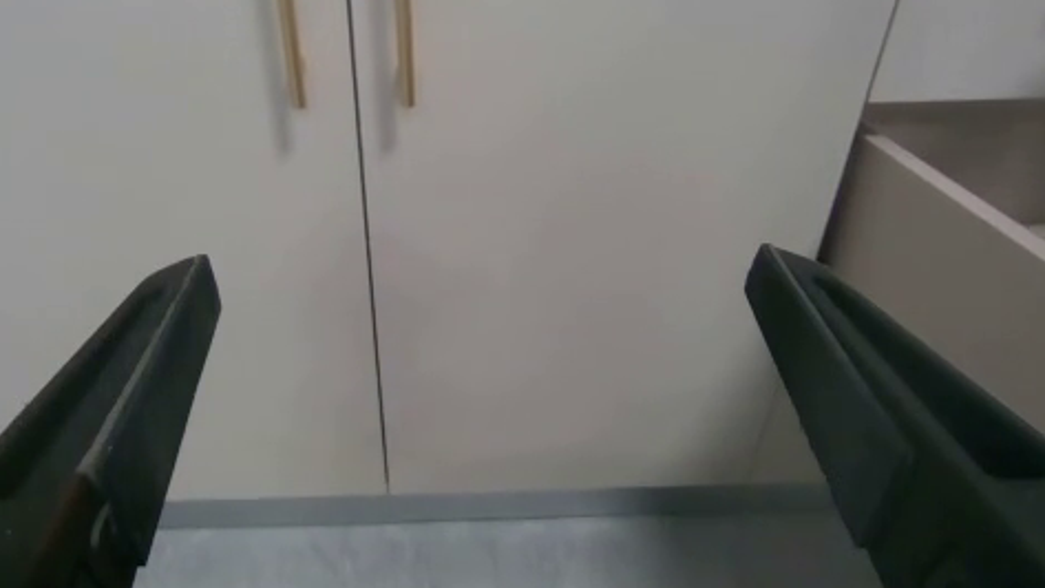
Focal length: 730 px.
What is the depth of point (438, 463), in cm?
76.4
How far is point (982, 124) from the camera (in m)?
0.649
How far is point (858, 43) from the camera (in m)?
0.519
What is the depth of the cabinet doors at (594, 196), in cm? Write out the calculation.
True size ≈ 37.6 cm
Endpoints: (370, 196), (831, 196)
Apparent size = 831 - 370 = 461 px
Depth = focal length · true size / apparent size = 730 · 37.6 / 461 = 59.5 cm
